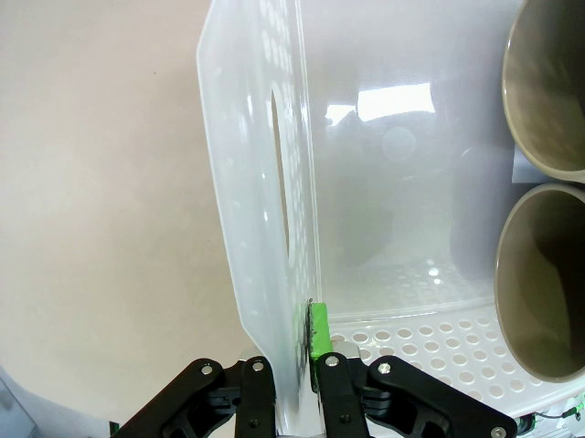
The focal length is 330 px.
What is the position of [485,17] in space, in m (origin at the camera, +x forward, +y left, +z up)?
(0.120, -0.095, 0.101)

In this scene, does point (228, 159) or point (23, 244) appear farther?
point (23, 244)

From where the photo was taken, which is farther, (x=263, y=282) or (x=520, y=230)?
(x=520, y=230)

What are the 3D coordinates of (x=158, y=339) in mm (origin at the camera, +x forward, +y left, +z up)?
(220, 98, -86)

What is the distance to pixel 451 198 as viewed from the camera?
158 mm

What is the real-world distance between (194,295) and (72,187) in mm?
106

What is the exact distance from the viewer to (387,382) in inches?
3.50

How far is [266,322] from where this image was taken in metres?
0.087

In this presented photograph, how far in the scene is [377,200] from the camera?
16.3 cm

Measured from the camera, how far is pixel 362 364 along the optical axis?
0.101 metres

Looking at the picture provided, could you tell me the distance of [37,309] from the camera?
0.233 metres

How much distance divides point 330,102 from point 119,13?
12.6 centimetres

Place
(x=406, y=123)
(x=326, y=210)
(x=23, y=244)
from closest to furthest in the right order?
(x=406, y=123), (x=326, y=210), (x=23, y=244)

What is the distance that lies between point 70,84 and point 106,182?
0.216 ft

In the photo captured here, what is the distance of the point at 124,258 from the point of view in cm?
19.5

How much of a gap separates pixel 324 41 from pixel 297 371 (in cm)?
13.8

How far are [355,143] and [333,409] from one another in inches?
4.59

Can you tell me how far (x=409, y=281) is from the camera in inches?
7.25

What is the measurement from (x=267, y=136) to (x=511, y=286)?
0.169 meters

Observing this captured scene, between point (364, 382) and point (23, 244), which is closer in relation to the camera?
point (364, 382)

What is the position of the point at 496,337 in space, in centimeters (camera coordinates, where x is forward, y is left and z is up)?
(16.7, -12.5, -6.9)

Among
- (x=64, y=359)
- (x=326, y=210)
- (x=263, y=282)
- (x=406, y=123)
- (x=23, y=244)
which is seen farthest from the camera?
(x=64, y=359)

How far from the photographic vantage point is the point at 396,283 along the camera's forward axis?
18.5 cm
